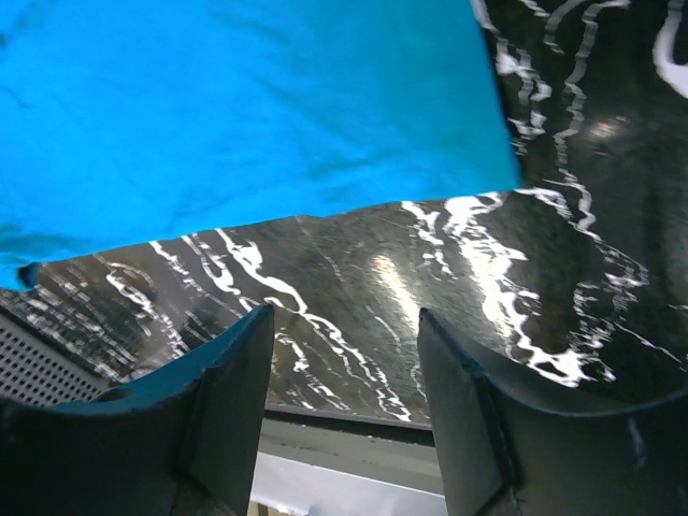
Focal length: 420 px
the spot at pixel (239,410) observed depth:
10.4 cm
distance from camera to the spot at pixel (192,332):
37.6 cm
range to the spot at pixel (473,421):
8.4 cm
depth of the spot at pixel (657,113):
12.2 cm
